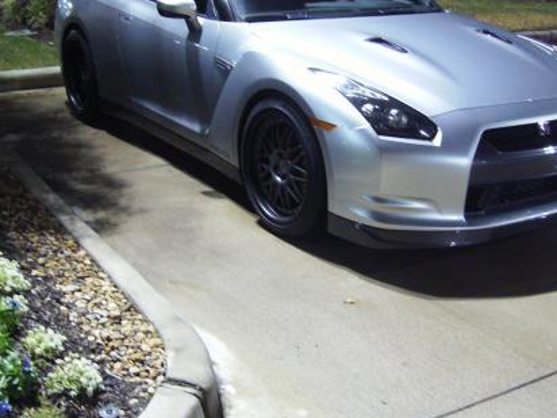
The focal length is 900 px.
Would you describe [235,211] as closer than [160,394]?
No

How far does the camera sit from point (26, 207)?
524 cm

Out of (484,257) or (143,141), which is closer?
(484,257)

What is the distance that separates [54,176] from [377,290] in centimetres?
269

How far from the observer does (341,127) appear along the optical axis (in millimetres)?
4449

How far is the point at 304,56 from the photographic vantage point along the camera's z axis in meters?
4.85

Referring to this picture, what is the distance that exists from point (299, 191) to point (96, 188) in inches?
68.6

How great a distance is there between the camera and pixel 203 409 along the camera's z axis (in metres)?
3.33

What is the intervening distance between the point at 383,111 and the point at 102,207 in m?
2.11

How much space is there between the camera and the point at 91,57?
22.8 ft

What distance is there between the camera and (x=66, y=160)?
6534 mm

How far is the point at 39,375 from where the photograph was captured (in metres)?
3.33

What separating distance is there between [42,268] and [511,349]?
2.24 m

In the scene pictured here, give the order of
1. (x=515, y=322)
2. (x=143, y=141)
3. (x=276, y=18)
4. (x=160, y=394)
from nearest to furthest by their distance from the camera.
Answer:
1. (x=160, y=394)
2. (x=515, y=322)
3. (x=276, y=18)
4. (x=143, y=141)

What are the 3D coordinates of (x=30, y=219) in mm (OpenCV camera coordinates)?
(-1393, 60, 5041)

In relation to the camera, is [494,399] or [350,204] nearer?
[494,399]

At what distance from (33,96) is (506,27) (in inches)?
253

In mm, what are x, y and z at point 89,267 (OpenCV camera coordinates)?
(-940, 289, 4482)

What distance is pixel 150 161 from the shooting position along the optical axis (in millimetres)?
6556

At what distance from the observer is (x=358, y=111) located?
4420 millimetres

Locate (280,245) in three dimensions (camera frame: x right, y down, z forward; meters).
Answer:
(0.01, 0.21, 5.07)

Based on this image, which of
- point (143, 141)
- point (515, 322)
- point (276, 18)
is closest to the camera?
point (515, 322)

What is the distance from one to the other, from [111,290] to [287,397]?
108 cm
